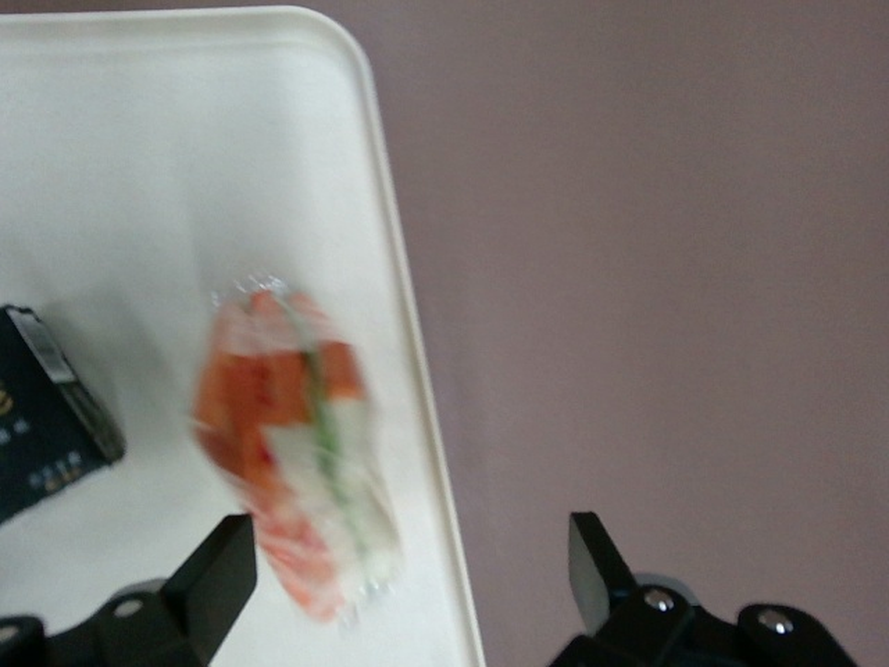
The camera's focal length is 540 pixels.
The true length of the sandwich, not its pixel size, is 15.4cm.
A gripper closing on the sandwich needs an opening of about 6.7cm.
The distance separating the tray at (167, 167) and the small dark box at (49, 417) is roughly 11.6cm.
The depth of the tray is 23.8cm.
